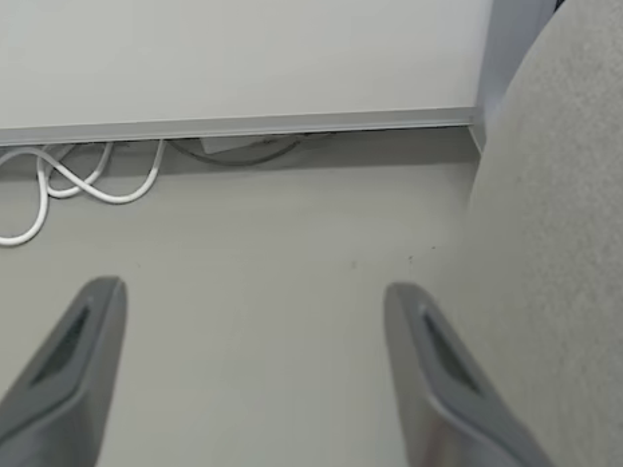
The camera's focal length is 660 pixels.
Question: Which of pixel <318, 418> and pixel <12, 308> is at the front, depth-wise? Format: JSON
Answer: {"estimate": "pixel <318, 418>"}

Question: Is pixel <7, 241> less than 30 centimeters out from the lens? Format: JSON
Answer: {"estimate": false}

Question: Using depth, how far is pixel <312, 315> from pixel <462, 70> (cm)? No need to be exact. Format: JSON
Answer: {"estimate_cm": 27}

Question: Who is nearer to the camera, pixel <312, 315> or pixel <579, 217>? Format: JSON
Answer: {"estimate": "pixel <579, 217>"}

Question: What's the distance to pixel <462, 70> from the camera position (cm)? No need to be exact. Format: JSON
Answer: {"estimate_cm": 62}

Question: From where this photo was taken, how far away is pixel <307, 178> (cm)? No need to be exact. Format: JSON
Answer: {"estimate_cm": 70}

